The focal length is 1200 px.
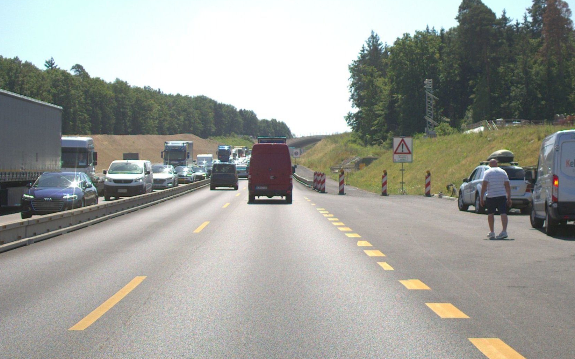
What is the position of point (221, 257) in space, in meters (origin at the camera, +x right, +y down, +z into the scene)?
(-1.15, 1.35, 20.79)

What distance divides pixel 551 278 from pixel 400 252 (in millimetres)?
5184

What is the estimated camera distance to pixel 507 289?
51.4 ft

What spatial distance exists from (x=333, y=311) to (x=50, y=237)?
12.9 m

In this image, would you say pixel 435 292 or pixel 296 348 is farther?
pixel 435 292

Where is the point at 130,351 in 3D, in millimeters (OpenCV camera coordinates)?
(-1329, 1447, 10128)

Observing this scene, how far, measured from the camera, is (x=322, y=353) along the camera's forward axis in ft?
32.9

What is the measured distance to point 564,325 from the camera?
12.1 meters

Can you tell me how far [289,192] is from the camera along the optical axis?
51.7 meters

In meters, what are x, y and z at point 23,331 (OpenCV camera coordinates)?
(-2.50, 1.44, 11.37)

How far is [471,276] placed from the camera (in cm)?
1752

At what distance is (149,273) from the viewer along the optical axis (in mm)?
17696

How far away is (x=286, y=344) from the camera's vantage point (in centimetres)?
1060

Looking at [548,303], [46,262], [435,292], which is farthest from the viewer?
[46,262]

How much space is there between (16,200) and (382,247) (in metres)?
18.8

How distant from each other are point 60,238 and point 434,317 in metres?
15.0

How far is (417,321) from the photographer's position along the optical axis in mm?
12323

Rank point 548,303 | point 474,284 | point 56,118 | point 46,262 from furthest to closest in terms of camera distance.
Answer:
1. point 56,118
2. point 46,262
3. point 474,284
4. point 548,303

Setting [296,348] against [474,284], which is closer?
[296,348]

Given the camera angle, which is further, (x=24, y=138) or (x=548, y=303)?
(x=24, y=138)

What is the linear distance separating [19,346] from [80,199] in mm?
25383

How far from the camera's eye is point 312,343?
419 inches

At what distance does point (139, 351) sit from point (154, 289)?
17.1 ft
